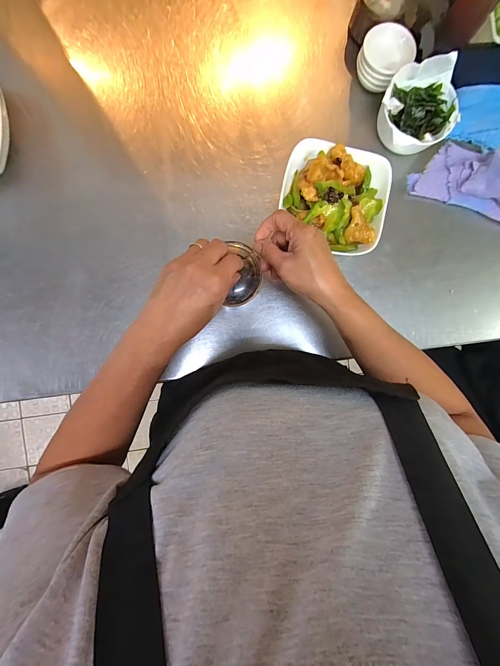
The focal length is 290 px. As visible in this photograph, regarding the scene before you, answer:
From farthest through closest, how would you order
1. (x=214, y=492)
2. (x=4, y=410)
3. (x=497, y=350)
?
(x=4, y=410)
(x=497, y=350)
(x=214, y=492)

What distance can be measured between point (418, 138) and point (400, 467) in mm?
458

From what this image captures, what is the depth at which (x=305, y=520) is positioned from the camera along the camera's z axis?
0.159 m

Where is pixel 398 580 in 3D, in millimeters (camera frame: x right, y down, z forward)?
(72, 120, 139)

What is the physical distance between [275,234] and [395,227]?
0.742 ft

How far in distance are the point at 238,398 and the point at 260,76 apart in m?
0.499

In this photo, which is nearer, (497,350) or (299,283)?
(299,283)

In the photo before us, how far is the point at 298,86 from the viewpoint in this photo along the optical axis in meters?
0.440

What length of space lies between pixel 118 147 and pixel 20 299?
10.39 inches

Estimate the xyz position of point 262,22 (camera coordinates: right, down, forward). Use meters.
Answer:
(0.020, -0.475, 0.438)

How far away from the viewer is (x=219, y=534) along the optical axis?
0.153 m

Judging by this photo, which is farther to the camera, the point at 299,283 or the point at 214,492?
the point at 299,283

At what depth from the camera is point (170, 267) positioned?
28.8 centimetres

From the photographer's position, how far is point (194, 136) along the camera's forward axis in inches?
16.94

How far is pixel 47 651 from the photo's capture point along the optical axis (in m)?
0.132

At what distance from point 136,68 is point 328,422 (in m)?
0.556

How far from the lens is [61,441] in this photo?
0.296m

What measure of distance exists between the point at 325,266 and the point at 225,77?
0.358 metres

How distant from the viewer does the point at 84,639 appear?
133 millimetres

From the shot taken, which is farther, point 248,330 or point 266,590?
point 248,330

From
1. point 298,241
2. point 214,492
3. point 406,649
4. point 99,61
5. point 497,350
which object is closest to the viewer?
point 406,649

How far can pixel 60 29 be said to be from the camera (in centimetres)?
41.6

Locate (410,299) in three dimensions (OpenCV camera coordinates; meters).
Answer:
(0.255, -0.053, 0.454)
